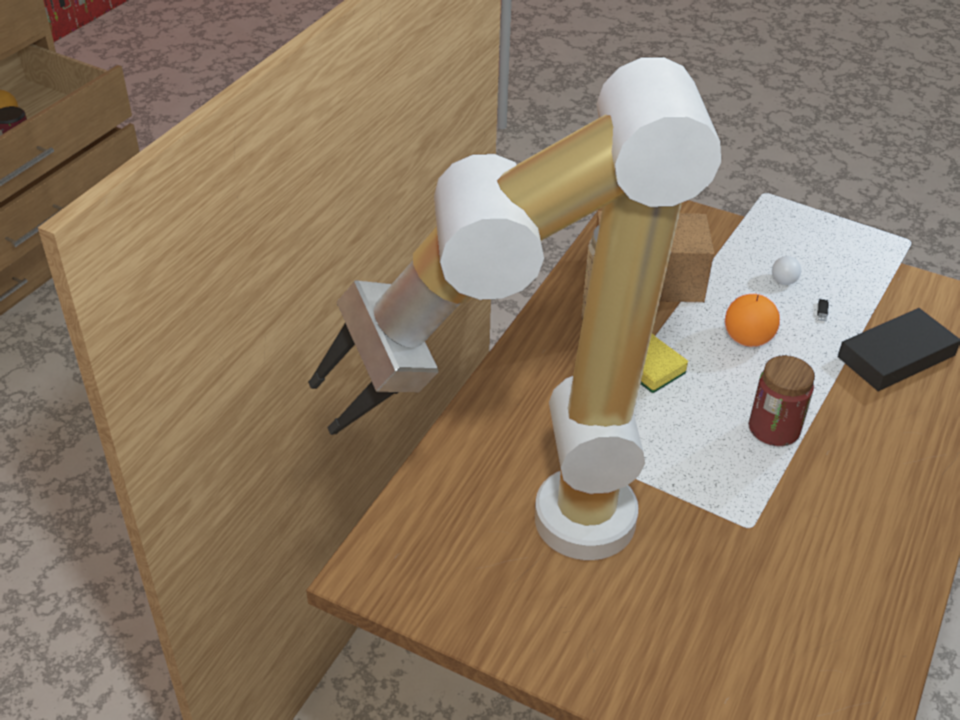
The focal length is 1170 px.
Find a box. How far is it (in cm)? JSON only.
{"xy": [898, 349], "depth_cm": 159.2}
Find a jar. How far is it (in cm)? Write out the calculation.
Location: (782, 400)
Endpoints: (769, 444), (794, 356)
Apparent size = √((794 − 769)² + (444 − 356)²) = 91 px
Physical size ≈ 11.8 cm
Depth = focal length × physical size ÷ apparent size = 1170 × 11.8 ÷ 91 = 151.7 cm
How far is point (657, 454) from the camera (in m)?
1.49
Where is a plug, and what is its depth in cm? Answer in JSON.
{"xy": [822, 309], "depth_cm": 168.6}
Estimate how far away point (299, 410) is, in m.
1.69
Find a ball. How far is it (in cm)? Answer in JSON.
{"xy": [786, 270], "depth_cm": 170.9}
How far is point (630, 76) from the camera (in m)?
1.03
